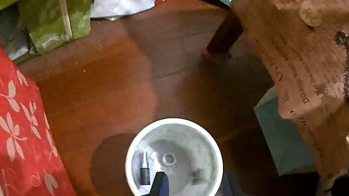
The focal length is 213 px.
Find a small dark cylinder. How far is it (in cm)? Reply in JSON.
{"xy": [143, 170], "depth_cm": 52.1}
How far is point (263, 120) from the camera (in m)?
0.653
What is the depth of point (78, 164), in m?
0.497
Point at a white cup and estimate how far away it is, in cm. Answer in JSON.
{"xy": [174, 166], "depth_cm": 54.9}
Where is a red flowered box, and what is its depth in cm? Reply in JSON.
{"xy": [20, 123], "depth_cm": 29.3}
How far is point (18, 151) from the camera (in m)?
0.252
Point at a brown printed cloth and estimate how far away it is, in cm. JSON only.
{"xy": [328, 34], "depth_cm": 27.4}
